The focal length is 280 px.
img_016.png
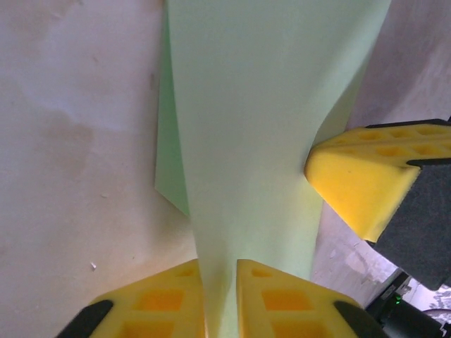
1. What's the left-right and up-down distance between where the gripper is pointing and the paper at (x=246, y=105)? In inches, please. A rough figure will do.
Shift it 0 inches right and 2 inches up.
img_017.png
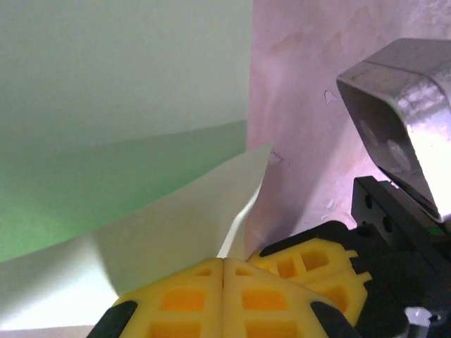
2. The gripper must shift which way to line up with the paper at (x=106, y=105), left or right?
Left, that's it.
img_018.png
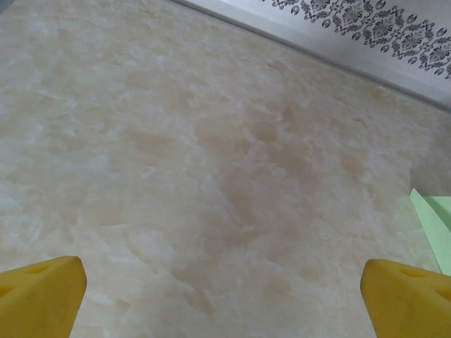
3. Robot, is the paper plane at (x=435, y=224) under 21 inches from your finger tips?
Yes
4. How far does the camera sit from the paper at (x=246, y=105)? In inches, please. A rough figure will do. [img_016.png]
About 3 inches from the camera.
